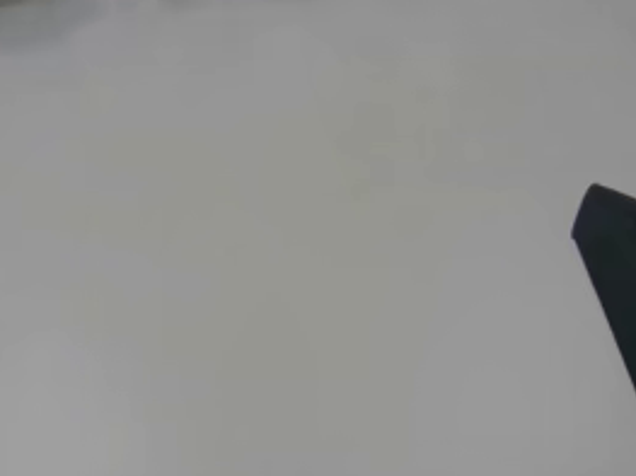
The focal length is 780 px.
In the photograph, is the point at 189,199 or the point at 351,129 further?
the point at 351,129

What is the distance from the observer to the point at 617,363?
282 millimetres

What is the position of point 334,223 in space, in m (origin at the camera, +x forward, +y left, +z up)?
(0.333, -0.006, 0.006)

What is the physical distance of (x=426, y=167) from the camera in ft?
1.182

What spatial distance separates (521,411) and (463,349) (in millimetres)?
30

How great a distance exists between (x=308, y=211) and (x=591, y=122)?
0.144 metres

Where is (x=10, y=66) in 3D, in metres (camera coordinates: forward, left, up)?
(0.427, 0.176, 0.099)

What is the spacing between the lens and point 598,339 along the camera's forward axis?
289mm

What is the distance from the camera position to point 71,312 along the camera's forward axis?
29.4 centimetres

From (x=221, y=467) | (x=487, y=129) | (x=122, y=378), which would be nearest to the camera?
(x=221, y=467)

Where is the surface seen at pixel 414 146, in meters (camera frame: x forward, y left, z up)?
(0.371, -0.043, 0.042)

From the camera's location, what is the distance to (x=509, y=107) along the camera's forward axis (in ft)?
1.291

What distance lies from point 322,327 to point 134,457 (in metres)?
0.084

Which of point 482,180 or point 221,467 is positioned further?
point 482,180

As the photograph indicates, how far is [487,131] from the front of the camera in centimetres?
37.9

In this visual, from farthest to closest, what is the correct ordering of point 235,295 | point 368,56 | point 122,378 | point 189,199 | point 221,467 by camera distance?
point 368,56 → point 189,199 → point 235,295 → point 122,378 → point 221,467

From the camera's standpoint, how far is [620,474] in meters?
0.252

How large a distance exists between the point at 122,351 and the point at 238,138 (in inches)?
5.32

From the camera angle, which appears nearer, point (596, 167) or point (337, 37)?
point (596, 167)

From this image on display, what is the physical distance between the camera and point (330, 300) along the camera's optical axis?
30.1cm

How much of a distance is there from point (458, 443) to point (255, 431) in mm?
65

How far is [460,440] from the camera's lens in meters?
0.258

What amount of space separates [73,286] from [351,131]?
0.153 m
